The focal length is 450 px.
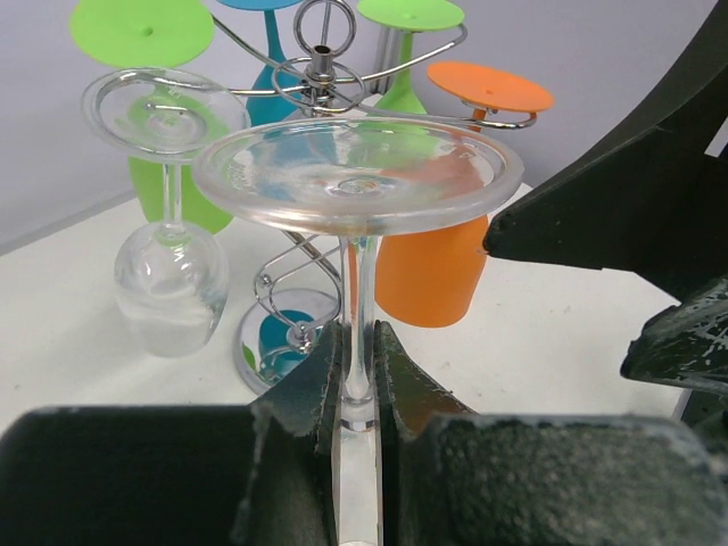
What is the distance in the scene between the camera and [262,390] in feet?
0.287

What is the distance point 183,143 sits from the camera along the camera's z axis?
20.0 cm

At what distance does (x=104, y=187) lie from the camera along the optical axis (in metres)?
0.614

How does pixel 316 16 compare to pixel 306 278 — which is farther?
pixel 316 16

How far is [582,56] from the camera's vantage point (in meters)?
0.662

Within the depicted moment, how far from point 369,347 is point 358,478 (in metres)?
0.360

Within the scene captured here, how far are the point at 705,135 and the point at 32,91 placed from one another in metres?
0.605

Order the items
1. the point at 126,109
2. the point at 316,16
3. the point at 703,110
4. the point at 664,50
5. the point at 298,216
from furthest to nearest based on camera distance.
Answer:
1. the point at 316,16
2. the point at 664,50
3. the point at 126,109
4. the point at 703,110
5. the point at 298,216

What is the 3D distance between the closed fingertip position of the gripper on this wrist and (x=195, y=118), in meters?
0.138

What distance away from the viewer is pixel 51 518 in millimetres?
30

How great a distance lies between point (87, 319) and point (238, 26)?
0.442m

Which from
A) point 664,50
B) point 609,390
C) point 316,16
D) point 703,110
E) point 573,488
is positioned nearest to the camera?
point 573,488

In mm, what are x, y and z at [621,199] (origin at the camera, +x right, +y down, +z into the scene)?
(90, -27, 155)

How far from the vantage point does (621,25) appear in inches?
24.13

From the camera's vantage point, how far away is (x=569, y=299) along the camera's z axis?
2.039ft

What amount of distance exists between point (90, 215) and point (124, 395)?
0.936 feet

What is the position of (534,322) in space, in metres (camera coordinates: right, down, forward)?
(0.224, 0.059, 0.586)

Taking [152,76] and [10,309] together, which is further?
[10,309]

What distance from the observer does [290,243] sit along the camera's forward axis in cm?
61.1

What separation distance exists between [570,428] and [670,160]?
0.158 meters

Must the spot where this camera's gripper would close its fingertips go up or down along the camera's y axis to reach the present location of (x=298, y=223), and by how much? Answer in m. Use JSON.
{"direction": "up", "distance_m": 0.027}

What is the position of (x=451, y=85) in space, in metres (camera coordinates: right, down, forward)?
(0.049, -0.107, 0.249)

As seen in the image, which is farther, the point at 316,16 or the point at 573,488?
the point at 316,16

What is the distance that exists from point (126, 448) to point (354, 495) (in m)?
0.437

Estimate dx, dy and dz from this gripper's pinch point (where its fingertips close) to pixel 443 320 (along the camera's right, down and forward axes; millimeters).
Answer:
(59, 14, 189)

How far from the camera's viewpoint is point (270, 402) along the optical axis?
0.269ft

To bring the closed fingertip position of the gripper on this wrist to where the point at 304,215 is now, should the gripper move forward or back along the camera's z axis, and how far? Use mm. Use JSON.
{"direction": "back", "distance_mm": 78}
